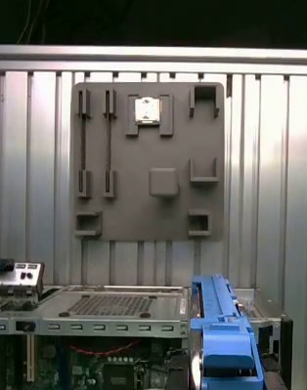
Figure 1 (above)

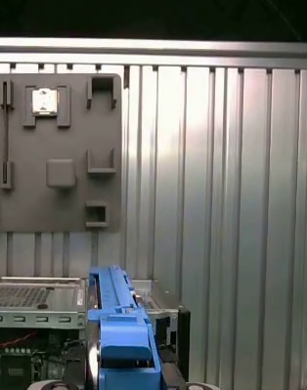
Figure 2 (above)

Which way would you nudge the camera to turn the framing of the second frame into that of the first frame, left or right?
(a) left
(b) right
(a) left
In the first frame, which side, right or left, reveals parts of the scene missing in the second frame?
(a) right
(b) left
(b) left
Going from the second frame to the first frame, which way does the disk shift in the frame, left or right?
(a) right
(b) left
(a) right
